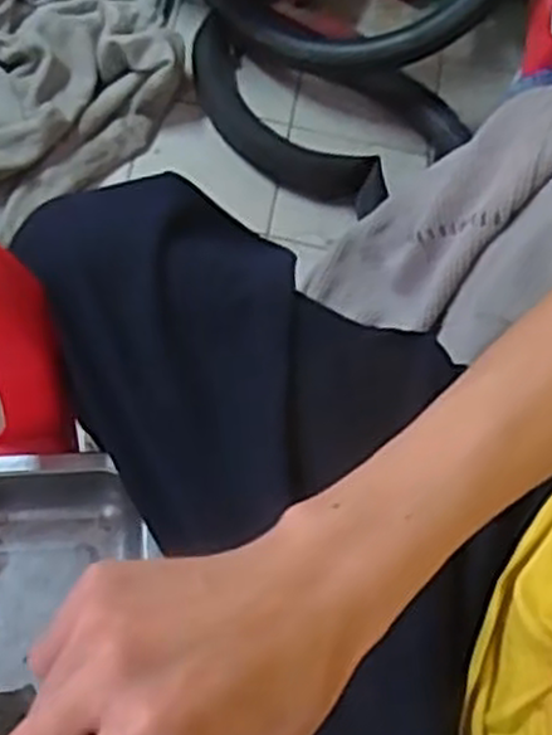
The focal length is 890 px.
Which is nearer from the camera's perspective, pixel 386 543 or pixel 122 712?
pixel 122 712

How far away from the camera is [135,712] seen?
0.807 ft

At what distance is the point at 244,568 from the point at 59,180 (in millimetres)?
1007

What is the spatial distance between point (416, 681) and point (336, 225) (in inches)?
34.03

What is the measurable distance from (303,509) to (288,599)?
1.72 inches

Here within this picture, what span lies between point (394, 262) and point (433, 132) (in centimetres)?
29.8

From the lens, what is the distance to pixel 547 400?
13.75 inches

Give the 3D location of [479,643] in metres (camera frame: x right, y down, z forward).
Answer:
(0.108, 0.149, 0.482)

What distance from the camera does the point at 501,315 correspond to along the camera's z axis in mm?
968

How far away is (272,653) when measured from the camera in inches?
10.91

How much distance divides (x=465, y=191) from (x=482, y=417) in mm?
768

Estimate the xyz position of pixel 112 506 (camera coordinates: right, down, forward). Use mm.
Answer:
(-103, 88, 547)

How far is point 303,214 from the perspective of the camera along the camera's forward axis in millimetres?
1286

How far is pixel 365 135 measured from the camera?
1.403 m

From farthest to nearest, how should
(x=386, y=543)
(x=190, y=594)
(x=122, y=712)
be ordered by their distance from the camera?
(x=386, y=543) > (x=190, y=594) > (x=122, y=712)

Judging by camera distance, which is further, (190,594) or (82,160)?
(82,160)

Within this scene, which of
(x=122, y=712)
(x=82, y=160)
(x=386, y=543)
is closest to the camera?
(x=122, y=712)

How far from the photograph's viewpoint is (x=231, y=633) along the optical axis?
27.6 cm

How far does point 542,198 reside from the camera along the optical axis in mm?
1000

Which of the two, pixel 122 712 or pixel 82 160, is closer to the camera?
pixel 122 712

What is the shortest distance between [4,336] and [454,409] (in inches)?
10.57

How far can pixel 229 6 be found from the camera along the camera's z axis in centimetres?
139.8

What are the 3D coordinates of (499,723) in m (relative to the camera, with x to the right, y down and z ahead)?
(0.113, 0.181, 0.453)
